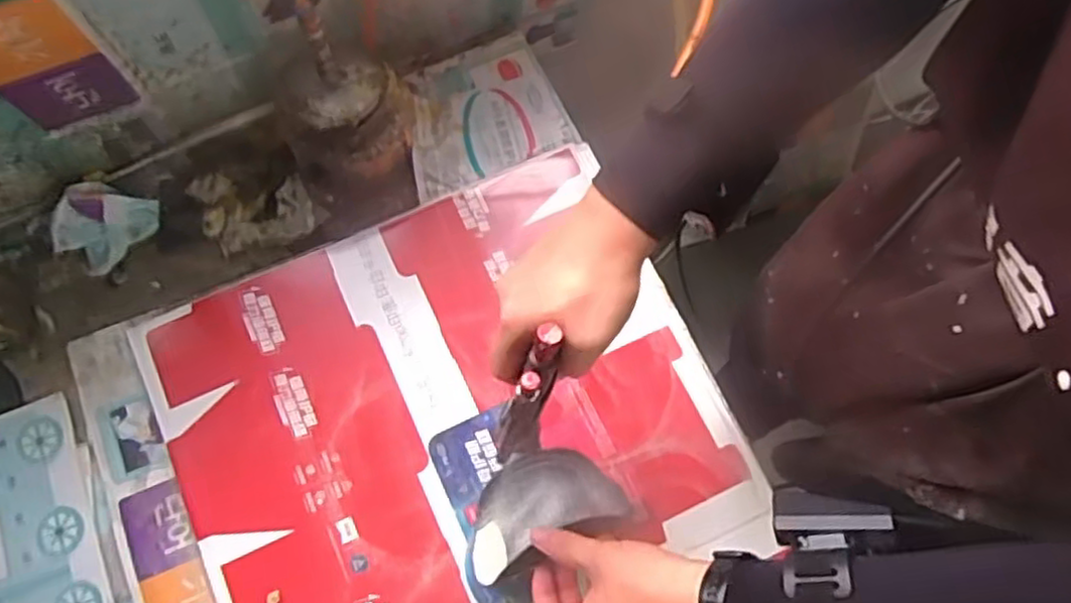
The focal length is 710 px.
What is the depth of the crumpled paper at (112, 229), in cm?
67.1
